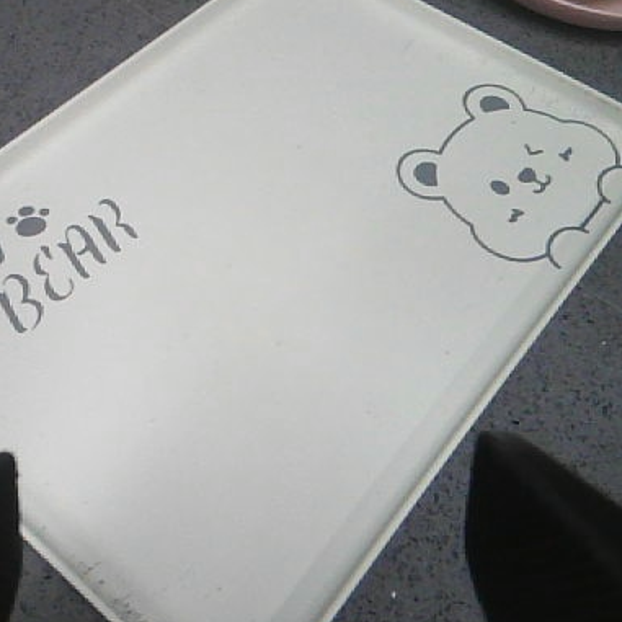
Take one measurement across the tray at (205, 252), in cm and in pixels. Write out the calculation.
Physical size ≈ 26.5 cm
Edges: (34, 127), (459, 437)
Size in pixels = √((459 − 34)² + (437 − 127)²) = 526 px
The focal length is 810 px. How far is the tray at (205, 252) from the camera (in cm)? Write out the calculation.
Depth = focal length × physical size ÷ size in pixels = 810 × 26.5 ÷ 526 = 40.8 cm
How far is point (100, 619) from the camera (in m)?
0.307
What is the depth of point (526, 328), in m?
0.380
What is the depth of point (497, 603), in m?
0.110
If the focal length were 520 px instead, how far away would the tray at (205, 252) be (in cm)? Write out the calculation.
Depth = focal length × physical size ÷ size in pixels = 520 × 26.5 ÷ 526 = 26.2 cm
